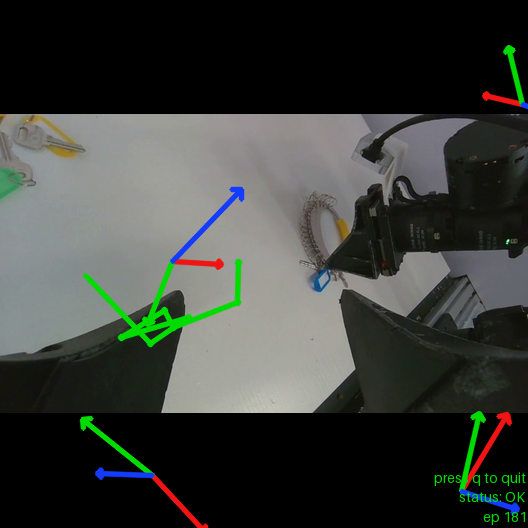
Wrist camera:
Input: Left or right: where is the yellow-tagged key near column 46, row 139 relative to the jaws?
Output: Left
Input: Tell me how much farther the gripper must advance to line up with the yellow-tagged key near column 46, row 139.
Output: 7 inches
